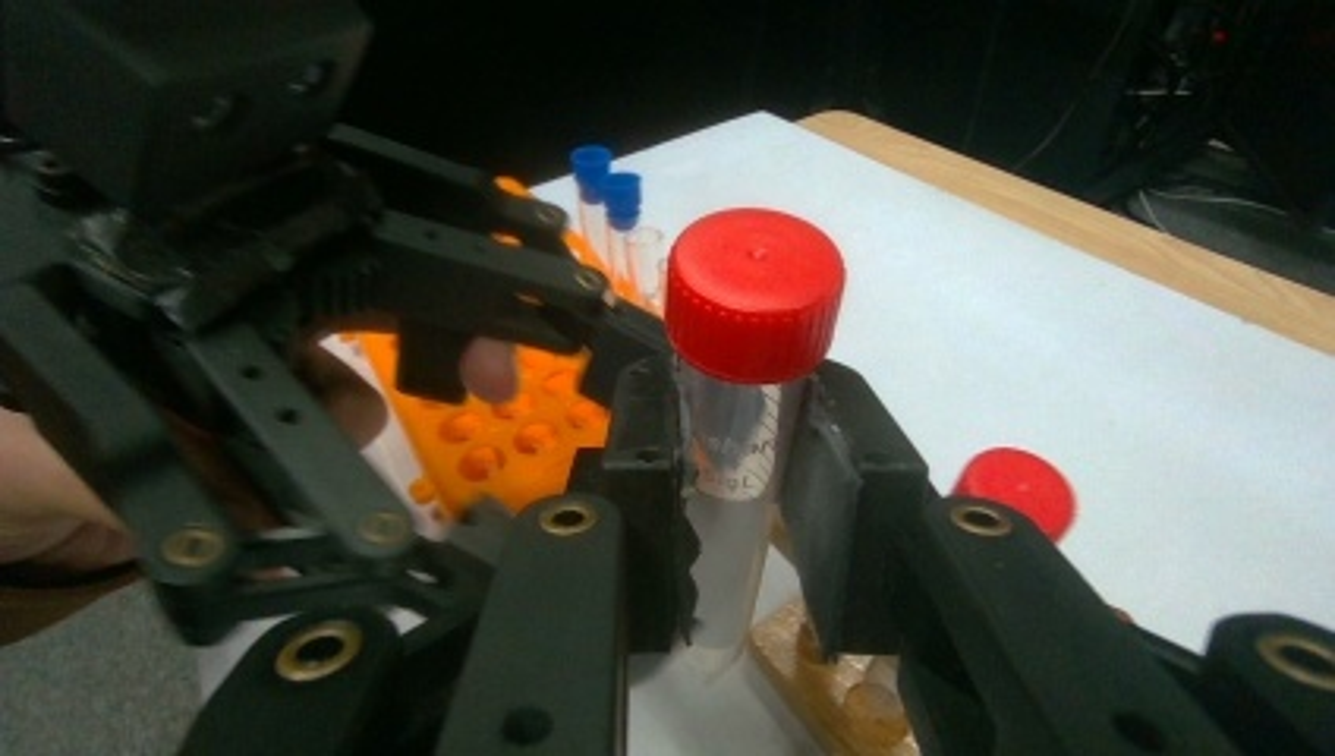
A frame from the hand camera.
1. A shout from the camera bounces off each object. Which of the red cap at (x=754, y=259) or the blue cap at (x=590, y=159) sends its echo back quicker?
the red cap
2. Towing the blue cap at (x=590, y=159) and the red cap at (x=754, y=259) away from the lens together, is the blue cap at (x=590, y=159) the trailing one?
no
